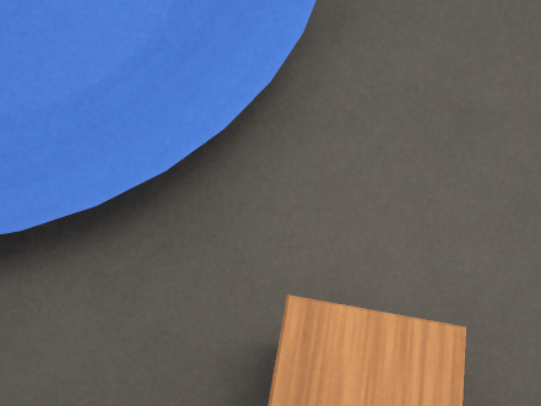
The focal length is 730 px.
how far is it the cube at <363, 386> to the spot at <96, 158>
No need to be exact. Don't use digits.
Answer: One hundred ten millimetres
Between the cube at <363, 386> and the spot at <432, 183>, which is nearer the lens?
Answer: The cube at <363, 386>
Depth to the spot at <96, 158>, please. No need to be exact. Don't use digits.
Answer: Two hundred twenty-six millimetres
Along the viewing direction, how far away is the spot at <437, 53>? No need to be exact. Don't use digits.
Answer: Two hundred sixty-nine millimetres
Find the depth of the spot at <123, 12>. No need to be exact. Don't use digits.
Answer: Two hundred seventy millimetres
